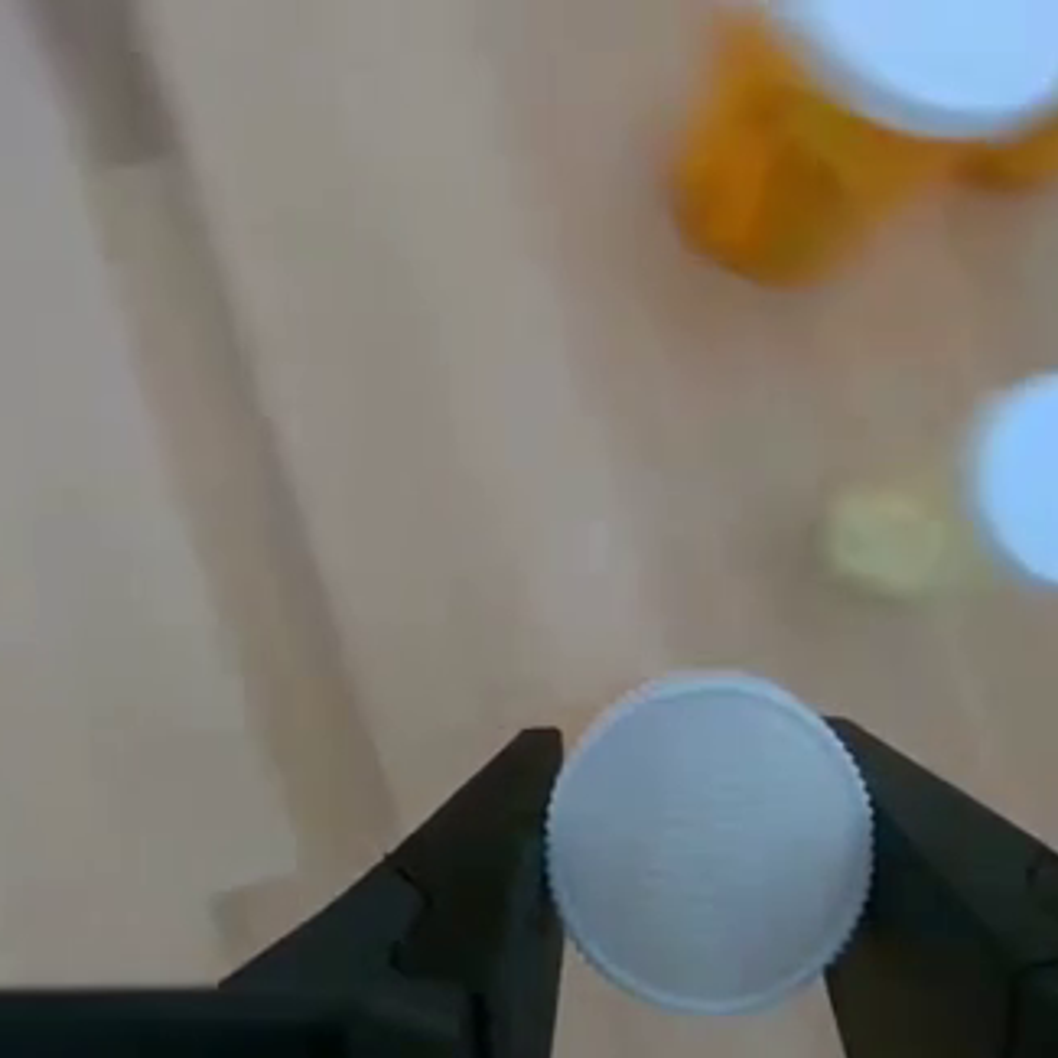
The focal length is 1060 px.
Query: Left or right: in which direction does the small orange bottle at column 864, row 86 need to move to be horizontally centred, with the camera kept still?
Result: left
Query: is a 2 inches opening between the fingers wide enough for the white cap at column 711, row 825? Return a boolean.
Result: true
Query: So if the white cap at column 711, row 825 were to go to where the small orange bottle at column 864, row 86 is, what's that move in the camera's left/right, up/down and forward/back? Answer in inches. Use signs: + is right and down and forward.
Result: (0.9, -3.0, 1.3)
